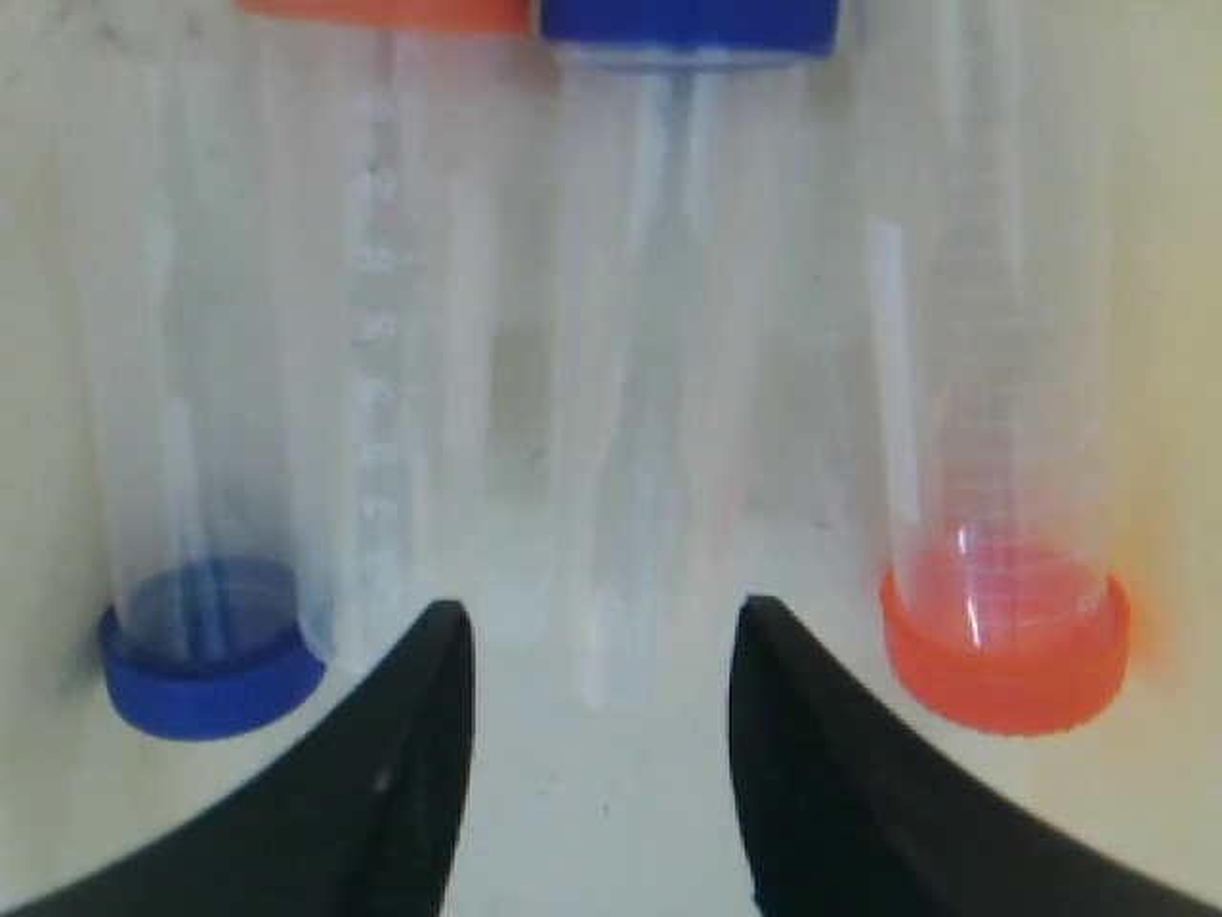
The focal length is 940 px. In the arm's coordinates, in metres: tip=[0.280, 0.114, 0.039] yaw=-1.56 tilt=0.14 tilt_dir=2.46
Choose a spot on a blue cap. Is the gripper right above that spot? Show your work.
Blue cap: pixel (218, 696)
Spot straight below the gripper: (626, 489)
Error right in the picture ≈ -0.063 m
Error up in the picture ≈ -0.028 m
Picture right, in the arm's axes = (cos(yaw), sin(yaw)) = (cos(-1.56), sin(-1.56)) = (0.011, -1.000)
Picture up, in the arm's axes = (-sin(yaw), cos(yaw)) = (1.000, 0.011)
Move = error right · picture right + error up · picture up = -0.063 · (0.011, -1.000) + (-0.028) · (1.000, 0.011) = (-0.029, 0.063) m
Target = tip + move = (0.280, 0.114) + (-0.029, 0.063) = (0.251, 0.177) m
Distance to move = √((-0.029)² + 0.063²) = 0.069 m
Lined up (within 0.02 m)? 0.069 ≥ 0.02, so no
